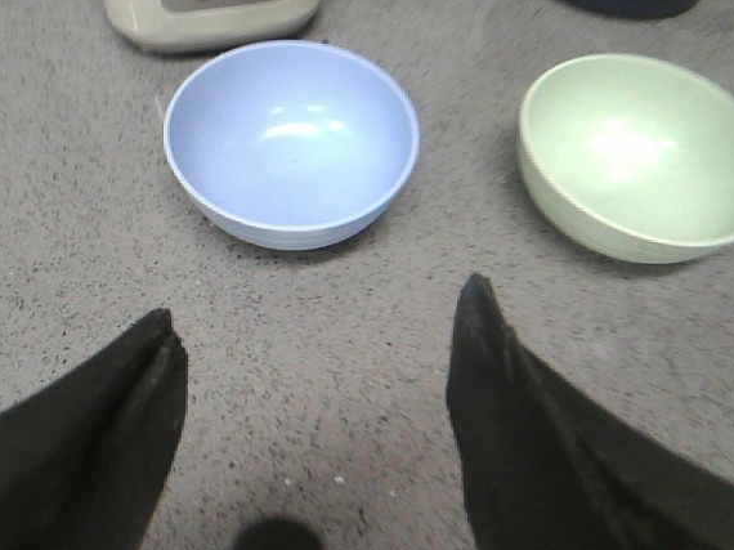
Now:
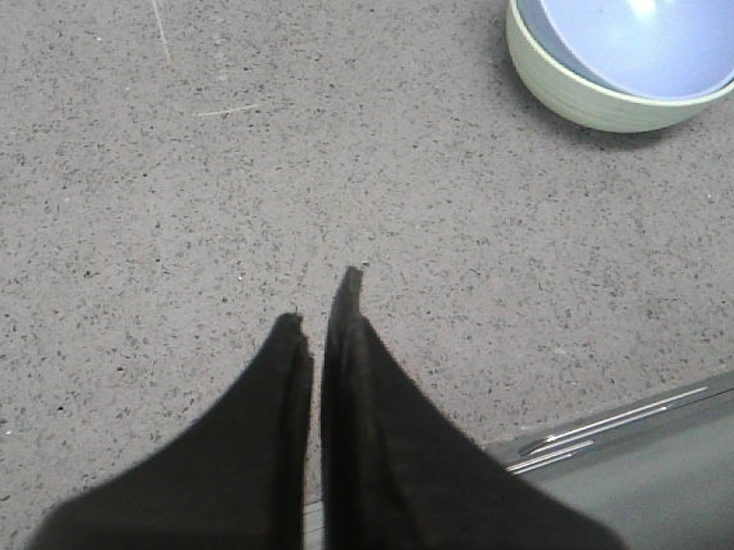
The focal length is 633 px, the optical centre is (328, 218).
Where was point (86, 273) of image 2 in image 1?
hidden
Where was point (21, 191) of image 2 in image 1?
[18, 339]
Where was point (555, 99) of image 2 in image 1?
[576, 233]
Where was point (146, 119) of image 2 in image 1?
[150, 253]
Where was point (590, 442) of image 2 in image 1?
out of view
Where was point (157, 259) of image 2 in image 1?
hidden
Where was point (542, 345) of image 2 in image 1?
hidden
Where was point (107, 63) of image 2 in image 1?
[111, 193]
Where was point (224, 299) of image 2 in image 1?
[230, 462]
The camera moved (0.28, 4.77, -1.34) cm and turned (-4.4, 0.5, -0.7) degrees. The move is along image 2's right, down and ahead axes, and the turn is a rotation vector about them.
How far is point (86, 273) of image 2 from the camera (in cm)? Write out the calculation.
Same point in image 1: hidden, so can't triangulate
Depth by eye ≈ 31.2 cm
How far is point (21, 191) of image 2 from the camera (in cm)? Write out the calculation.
Same point in image 1: (18, 339)
Lens distortion: small
Corrected for the turn = (18, 339) rotated by (4.4, -0.5, 0.7) degrees = (14, 286)
Shift in y = 286 - 191 = 95 px
Pixels from centre = 286 - 218 = 68 px
Depth = (focal length * move down - pixels from centre * move ahead) / shift = (633 * 4.77 - 68 * (-1.34)) / 95 = (3019.41 - (-91.12)) / 95 = 3110.53 / 95 = 32.7 cm
